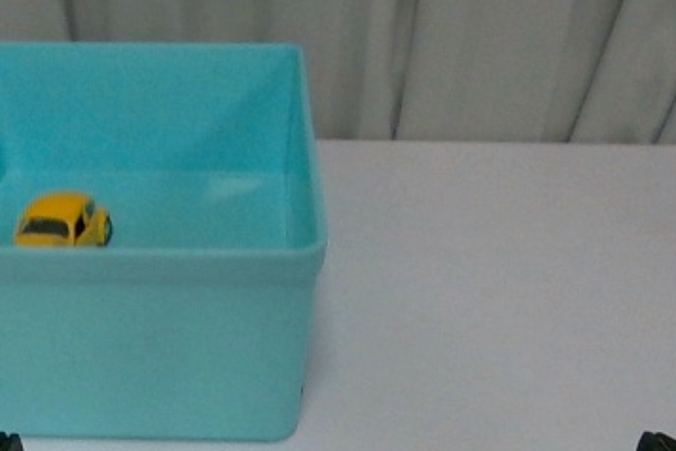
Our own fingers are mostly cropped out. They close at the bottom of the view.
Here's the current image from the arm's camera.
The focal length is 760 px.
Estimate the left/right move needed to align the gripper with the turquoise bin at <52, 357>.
3.7 inches left.
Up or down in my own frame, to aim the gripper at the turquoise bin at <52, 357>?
Down.
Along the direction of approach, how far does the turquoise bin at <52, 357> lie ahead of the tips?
Roughly 7.4 inches.
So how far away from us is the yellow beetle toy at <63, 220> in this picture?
Roughly 18.6 inches.
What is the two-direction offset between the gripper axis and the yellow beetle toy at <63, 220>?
4.9 inches left and 5.3 inches down.
